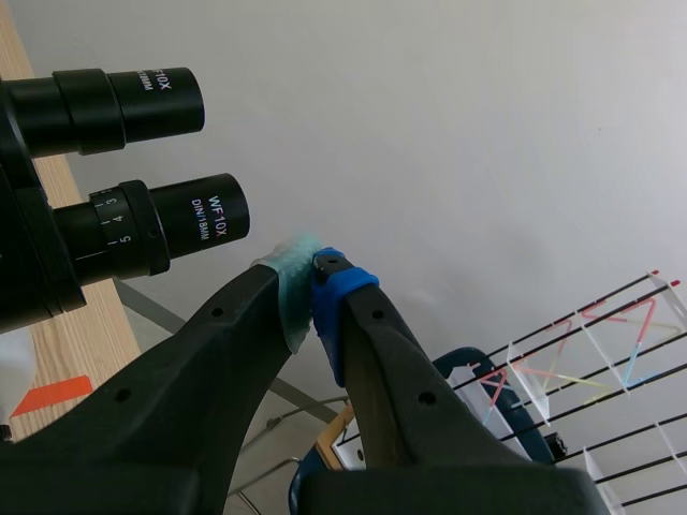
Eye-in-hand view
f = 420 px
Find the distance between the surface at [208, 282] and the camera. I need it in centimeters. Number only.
133.2
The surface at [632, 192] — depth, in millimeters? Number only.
992
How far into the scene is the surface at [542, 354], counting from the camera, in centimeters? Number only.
117.6
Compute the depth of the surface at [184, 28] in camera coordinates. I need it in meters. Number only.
0.953
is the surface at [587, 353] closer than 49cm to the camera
no
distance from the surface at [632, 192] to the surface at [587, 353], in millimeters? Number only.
464
